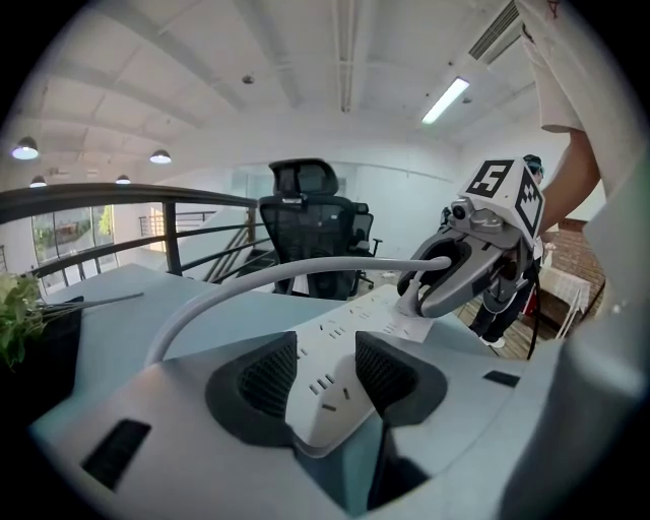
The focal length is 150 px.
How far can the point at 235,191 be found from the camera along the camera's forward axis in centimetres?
451.8

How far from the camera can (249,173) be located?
461.5 centimetres

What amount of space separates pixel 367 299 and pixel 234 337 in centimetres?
15.1

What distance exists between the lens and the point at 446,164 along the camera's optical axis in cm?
282.2

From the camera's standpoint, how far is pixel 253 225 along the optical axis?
1427mm

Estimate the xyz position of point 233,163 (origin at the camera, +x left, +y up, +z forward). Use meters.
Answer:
(2.432, 2.441, 3.212)

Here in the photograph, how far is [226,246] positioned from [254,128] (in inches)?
117.64

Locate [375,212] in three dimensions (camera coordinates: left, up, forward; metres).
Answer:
(-1.090, 1.027, 3.346)

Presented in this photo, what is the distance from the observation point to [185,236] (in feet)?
2.138

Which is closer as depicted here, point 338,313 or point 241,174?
point 338,313

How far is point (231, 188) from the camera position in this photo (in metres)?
3.504

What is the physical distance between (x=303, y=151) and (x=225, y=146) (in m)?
2.171

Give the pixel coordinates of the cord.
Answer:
(265, 280)

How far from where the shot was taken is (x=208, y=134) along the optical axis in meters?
2.935

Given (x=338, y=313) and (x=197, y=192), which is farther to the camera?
(x=197, y=192)

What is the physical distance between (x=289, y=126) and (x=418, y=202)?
352.1cm

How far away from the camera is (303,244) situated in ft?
2.637

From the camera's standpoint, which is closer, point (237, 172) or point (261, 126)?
point (261, 126)
